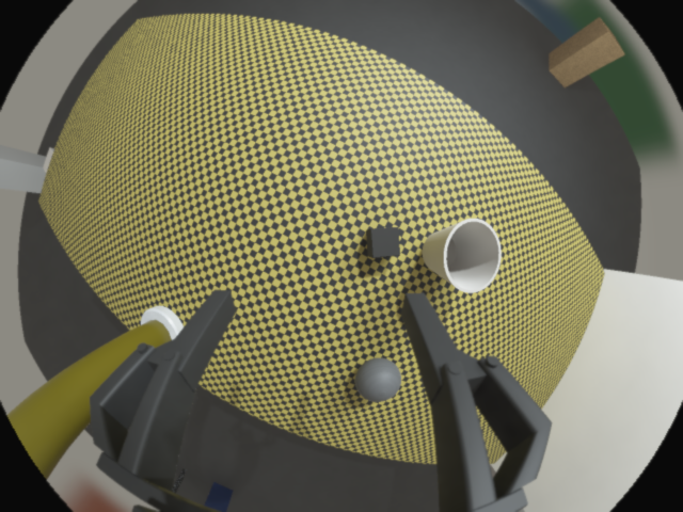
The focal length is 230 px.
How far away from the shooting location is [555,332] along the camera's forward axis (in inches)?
13.07

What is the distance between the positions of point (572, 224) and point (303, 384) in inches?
24.24

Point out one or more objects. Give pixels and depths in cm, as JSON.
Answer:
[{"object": "ball", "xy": [378, 380], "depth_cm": 24.9}, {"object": "cup", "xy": [464, 254], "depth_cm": 28.0}, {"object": "cube", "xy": [383, 242], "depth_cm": 26.0}]

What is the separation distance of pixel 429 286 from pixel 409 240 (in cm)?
7.1

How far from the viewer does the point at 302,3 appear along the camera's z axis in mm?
1032

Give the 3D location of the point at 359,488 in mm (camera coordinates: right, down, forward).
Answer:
(162, 2140, 1349)

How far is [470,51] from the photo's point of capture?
1.139m

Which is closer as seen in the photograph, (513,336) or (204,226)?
(204,226)

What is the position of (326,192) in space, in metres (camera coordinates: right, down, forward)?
(-0.020, -0.081, 0.286)

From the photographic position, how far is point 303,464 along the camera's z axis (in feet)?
4.227

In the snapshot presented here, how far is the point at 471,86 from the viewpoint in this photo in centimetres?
116.3

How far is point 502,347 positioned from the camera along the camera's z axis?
32.1 cm

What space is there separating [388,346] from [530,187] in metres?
0.372

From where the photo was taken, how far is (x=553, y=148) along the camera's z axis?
1237 millimetres

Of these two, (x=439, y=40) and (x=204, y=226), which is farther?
(x=439, y=40)

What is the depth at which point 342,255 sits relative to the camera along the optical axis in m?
0.292

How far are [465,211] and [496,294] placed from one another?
14.6 cm

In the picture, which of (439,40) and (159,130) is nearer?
(159,130)
